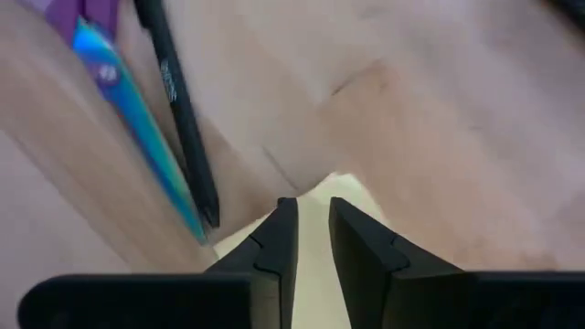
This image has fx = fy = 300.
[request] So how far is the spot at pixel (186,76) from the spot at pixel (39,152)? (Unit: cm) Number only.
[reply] 8.1
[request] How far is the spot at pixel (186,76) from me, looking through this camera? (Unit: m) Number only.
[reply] 0.151
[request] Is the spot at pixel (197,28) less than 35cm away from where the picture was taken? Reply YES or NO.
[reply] YES
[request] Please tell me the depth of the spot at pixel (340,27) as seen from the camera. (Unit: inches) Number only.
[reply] 6.2
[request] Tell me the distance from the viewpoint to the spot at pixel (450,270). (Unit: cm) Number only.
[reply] 6.0
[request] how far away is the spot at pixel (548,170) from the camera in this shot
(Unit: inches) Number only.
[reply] 6.3
